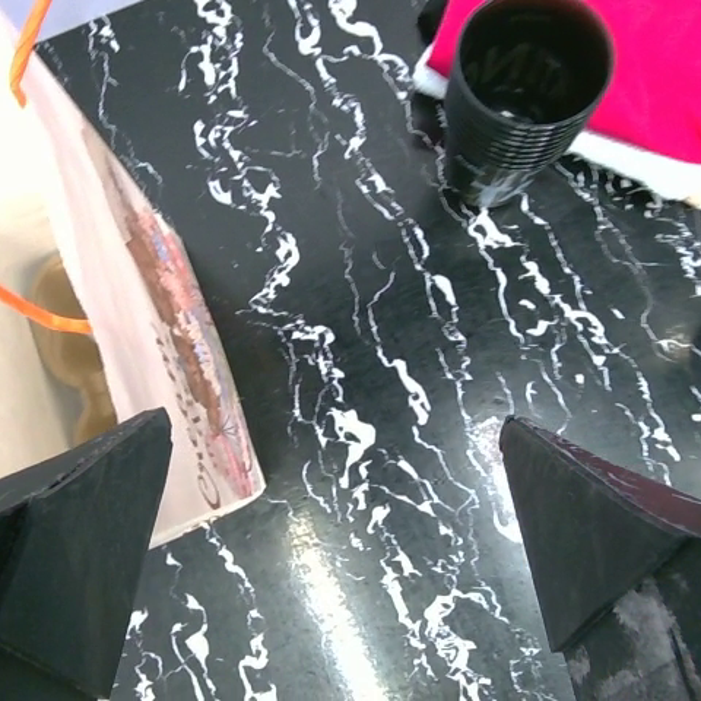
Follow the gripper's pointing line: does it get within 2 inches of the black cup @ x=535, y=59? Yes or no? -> No
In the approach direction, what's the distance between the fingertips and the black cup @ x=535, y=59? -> The black cup @ x=535, y=59: 29.8 centimeters.
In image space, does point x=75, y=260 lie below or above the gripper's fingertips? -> Point x=75, y=260 appears above the gripper's fingertips in the frame.
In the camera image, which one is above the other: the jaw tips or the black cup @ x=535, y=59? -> In the camera image, the black cup @ x=535, y=59 is above the jaw tips.
